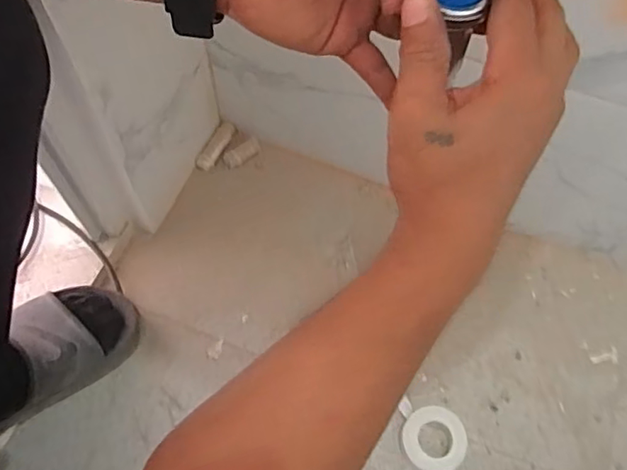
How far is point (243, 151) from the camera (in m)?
0.76
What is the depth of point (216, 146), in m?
0.76
